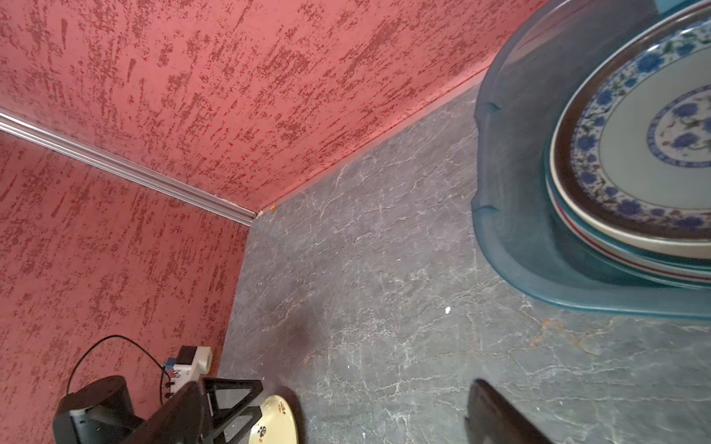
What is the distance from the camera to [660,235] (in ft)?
0.670

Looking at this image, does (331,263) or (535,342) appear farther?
(331,263)

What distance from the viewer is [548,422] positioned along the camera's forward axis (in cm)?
25.3

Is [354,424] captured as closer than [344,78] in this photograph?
Yes

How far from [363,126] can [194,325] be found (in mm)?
662

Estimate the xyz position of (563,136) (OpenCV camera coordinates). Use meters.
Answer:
(0.171, -0.066, 0.268)

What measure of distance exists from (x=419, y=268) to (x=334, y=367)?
0.640 ft

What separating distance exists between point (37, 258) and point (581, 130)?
0.950m

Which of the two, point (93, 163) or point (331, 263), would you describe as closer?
point (331, 263)

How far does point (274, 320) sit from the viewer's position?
620 mm

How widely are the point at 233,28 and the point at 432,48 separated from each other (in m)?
0.272

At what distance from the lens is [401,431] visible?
337 mm

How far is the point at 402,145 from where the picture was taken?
1.635ft

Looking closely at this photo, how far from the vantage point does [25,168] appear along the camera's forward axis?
0.610 meters

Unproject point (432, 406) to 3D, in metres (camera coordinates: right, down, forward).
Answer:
(0.080, 0.184, 0.323)

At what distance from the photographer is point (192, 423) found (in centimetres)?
8.6

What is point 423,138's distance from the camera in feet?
1.539
